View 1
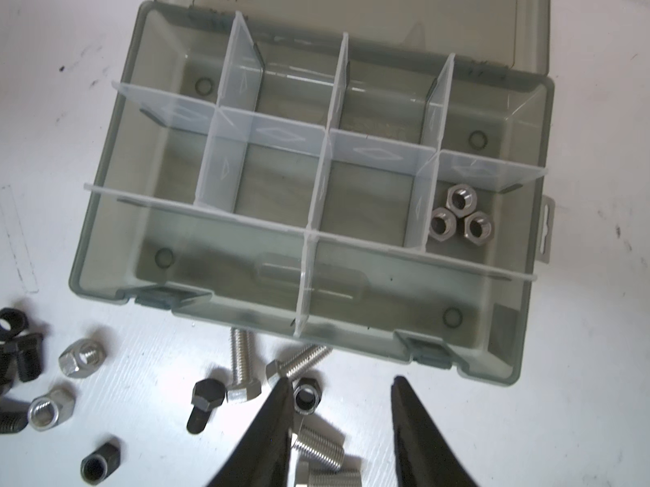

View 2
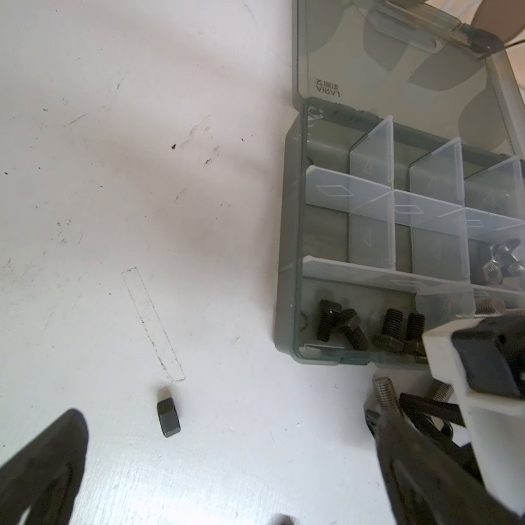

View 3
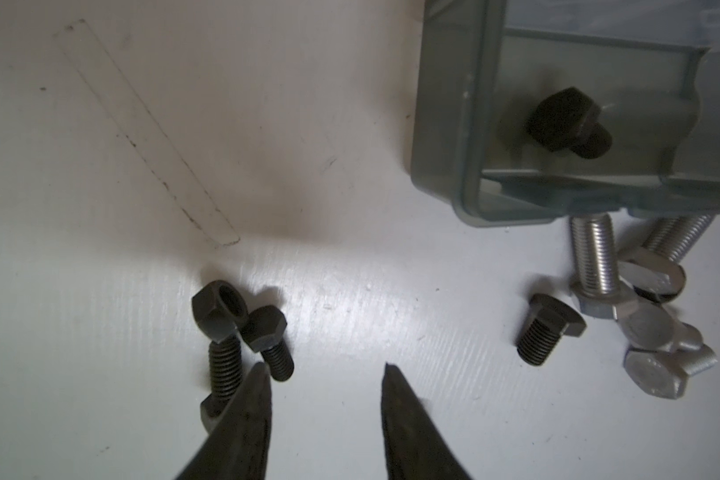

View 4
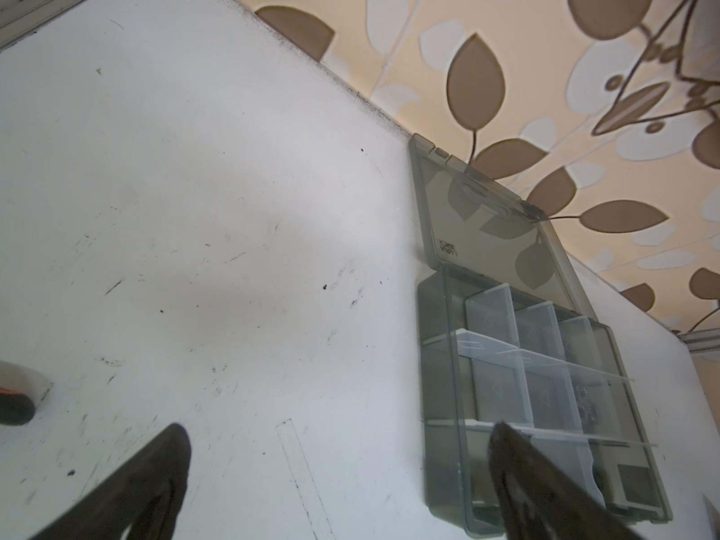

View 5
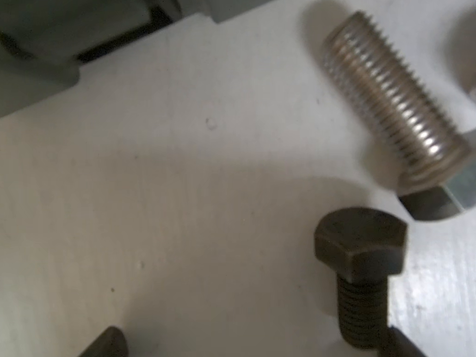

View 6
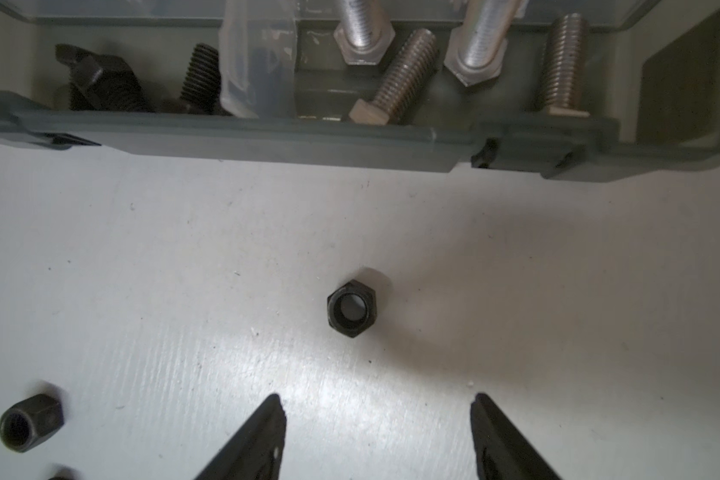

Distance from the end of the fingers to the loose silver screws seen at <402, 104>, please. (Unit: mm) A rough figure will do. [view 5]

The gap from the gripper tips to the loose silver screws seen at <402, 104> is around 77 mm.

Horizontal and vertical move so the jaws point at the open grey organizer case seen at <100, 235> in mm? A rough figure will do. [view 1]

Pointing the fingers straight at the open grey organizer case seen at <100, 235> calls for a shift of 168 mm left and 6 mm up.

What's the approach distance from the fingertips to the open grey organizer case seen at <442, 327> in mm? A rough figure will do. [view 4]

The forward offset of the open grey organizer case seen at <442, 327> from the gripper's fingertips along the gripper's pointing direction is 156 mm.

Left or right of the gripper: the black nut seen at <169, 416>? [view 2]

Aligning the TCP with the black nut seen at <169, 416> requires a shift to the left.

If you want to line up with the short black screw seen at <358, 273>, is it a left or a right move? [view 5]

To grasp the short black screw seen at <358, 273>, the jaws have to slide right.

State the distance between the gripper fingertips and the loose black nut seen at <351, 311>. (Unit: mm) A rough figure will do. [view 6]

The distance separating the loose black nut seen at <351, 311> from the fingertips is 46 mm.

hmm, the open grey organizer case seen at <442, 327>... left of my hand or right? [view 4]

Compared with the jaws, the open grey organizer case seen at <442, 327> is off to the right.

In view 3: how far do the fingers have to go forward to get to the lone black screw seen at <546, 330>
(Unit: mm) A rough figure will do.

The forward offset of the lone black screw seen at <546, 330> from the gripper's fingertips along the gripper's pointing direction is 47 mm.

